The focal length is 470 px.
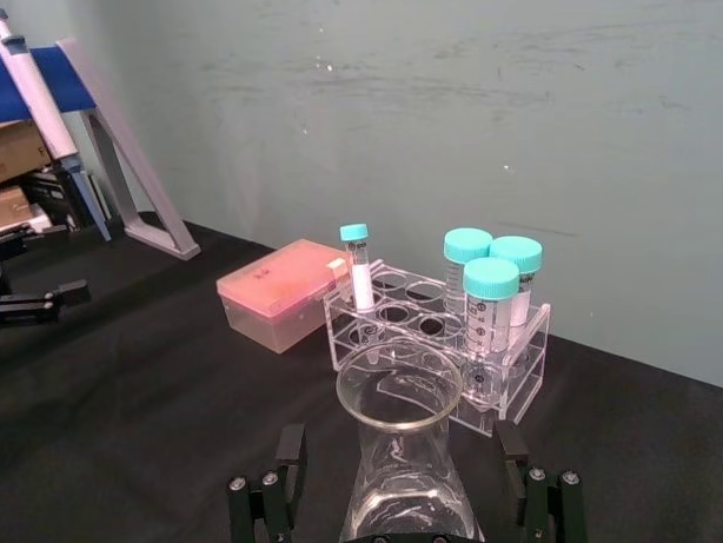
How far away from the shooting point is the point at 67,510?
0.311 m

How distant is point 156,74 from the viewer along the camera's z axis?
3.656 ft

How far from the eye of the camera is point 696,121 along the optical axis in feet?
1.661

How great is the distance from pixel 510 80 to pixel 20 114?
57.9 centimetres

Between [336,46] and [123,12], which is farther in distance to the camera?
[123,12]

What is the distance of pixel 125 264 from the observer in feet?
2.048

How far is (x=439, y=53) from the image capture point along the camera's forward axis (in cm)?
65.4

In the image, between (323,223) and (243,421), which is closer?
(243,421)

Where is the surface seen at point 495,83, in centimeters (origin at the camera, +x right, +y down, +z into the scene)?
(18.1, -25.6, 62.4)

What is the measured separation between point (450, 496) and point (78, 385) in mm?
378

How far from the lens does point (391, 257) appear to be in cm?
89.3

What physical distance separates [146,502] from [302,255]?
0.850 ft

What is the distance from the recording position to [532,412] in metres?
0.342

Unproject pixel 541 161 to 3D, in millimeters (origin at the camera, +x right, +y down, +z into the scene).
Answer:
(247, -151, 632)

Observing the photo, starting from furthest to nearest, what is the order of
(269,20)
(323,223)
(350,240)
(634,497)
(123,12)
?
(123,12) → (323,223) → (269,20) → (350,240) → (634,497)

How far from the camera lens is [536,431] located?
12.91 inches

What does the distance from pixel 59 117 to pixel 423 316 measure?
1.470 feet
